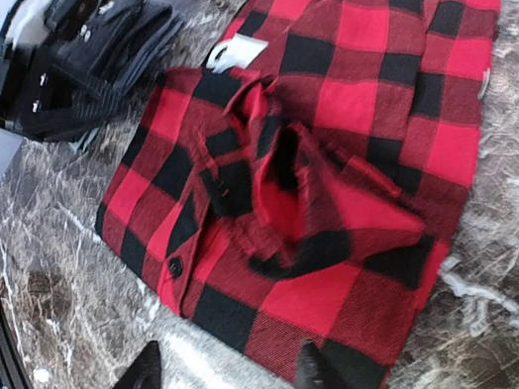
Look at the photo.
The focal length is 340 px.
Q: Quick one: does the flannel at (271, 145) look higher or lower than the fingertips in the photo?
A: higher
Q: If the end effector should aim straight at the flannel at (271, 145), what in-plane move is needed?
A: right 0.020 meters, then up 0.035 meters
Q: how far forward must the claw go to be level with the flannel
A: 0.088 meters
